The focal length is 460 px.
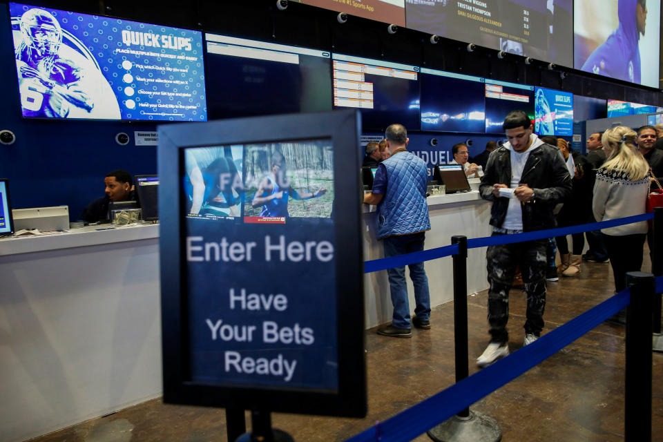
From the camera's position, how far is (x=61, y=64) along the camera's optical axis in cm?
347

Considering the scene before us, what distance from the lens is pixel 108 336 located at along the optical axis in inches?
92.7

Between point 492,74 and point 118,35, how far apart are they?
18.0ft

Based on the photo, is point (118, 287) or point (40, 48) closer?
point (118, 287)

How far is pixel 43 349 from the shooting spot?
2162 mm

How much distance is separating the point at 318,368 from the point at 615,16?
35.5 ft

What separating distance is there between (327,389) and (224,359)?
7.0 inches

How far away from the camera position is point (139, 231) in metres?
2.44

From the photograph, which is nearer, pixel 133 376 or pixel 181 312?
pixel 181 312

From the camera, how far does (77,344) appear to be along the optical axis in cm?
226

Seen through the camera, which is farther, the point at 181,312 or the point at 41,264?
the point at 41,264

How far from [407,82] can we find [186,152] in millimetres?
5480

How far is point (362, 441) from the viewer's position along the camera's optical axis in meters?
0.79

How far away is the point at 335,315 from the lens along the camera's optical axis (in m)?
0.72

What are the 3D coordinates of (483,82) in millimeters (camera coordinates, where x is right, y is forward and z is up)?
(2265, 6879, 2069)

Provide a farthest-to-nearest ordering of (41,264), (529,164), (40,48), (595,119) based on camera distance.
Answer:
1. (595,119)
2. (40,48)
3. (529,164)
4. (41,264)

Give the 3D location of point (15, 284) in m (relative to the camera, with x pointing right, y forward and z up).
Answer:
(-1.44, 2.11, -0.29)

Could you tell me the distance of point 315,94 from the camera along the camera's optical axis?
494cm

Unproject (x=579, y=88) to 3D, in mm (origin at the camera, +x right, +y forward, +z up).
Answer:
(4899, 9086, 2610)

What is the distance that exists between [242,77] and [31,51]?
67.6 inches

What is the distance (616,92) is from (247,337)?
460 inches

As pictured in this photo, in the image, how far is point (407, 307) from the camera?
11.0ft

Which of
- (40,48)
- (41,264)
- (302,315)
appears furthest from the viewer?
(40,48)
